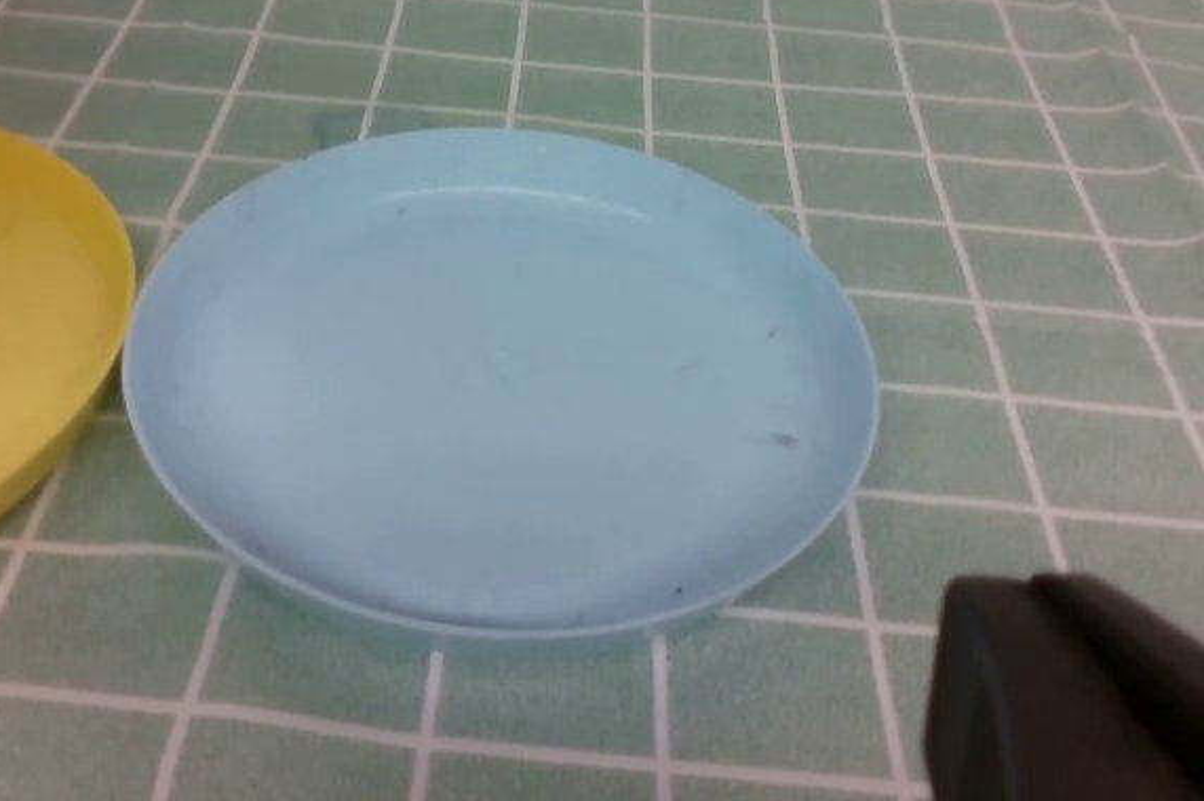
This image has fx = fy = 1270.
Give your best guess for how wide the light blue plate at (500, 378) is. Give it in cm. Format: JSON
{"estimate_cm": 19.0}
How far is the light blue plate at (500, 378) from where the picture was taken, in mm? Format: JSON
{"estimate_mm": 341}
